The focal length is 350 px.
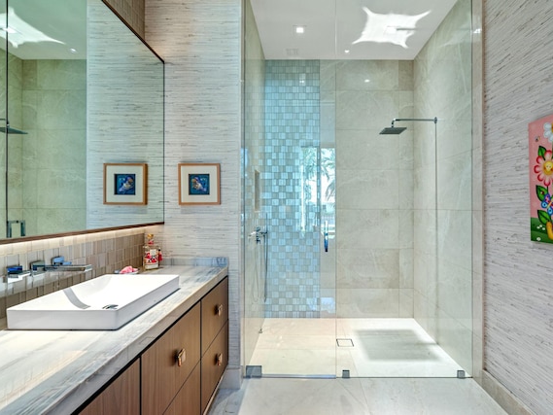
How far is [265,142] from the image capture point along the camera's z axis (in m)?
2.68

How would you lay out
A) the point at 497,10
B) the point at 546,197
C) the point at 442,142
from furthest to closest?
the point at 442,142 > the point at 497,10 > the point at 546,197

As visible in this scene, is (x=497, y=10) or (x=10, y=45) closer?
(x=10, y=45)

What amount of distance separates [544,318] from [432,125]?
1.52 meters

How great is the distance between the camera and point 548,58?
170 cm

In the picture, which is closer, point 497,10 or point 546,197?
point 546,197

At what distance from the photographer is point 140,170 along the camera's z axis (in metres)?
2.21

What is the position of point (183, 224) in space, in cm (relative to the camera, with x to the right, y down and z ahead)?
(-65, 12, 246)

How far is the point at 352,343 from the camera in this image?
2.66 meters

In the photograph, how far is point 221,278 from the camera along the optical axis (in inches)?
88.1

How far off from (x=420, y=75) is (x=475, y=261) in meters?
1.46

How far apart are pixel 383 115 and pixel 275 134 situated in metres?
0.85

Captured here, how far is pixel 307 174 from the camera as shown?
266 centimetres

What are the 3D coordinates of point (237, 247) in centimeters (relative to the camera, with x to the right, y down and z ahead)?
(-27, 28, 242)

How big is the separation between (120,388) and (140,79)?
5.94ft

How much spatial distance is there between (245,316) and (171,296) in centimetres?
106

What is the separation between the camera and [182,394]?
1529mm

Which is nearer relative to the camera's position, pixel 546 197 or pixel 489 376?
pixel 546 197

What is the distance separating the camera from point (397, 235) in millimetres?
2686

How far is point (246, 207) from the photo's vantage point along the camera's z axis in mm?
2555

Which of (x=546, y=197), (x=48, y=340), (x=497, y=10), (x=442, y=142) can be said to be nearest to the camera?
(x=48, y=340)

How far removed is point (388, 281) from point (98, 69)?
2395mm

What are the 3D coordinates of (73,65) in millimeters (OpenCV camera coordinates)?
(-927, -650, 1622)
